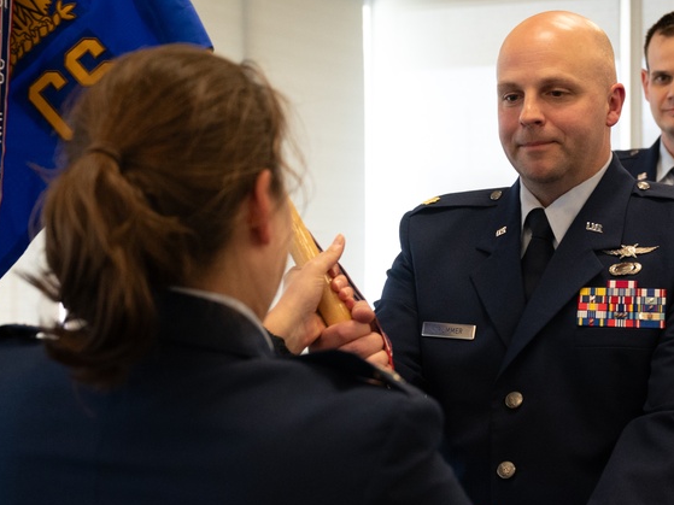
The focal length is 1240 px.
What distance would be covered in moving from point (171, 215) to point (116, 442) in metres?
0.20

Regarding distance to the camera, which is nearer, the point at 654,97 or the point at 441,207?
the point at 441,207

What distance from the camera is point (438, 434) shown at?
1.04m

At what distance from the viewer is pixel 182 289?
1056mm

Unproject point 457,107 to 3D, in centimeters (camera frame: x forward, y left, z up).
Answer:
(684, -67, 80)

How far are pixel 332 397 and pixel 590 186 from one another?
1.06 metres

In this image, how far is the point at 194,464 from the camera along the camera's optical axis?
1.00m

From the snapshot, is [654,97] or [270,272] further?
[654,97]

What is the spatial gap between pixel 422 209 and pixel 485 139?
4668mm

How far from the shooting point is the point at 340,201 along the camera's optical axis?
649 cm

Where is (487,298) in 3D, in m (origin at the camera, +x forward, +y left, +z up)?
(1.96, -0.24, -0.07)

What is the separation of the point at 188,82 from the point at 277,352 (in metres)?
0.38

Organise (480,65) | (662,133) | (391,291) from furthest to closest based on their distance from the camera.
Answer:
(480,65) > (662,133) > (391,291)

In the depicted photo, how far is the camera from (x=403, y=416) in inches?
39.4

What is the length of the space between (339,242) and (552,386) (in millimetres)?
499

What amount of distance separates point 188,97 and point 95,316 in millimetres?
200

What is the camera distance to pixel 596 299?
1858 millimetres

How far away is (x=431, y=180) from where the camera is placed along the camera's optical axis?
6872mm

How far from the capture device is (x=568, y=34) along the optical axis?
1956 mm

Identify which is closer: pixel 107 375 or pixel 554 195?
pixel 107 375

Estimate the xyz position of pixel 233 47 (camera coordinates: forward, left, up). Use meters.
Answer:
(5.60, 0.47, 0.93)

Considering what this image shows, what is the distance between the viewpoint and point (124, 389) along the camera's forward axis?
3.42 ft

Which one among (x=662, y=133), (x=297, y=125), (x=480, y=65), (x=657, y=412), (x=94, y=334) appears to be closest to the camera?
(x=94, y=334)
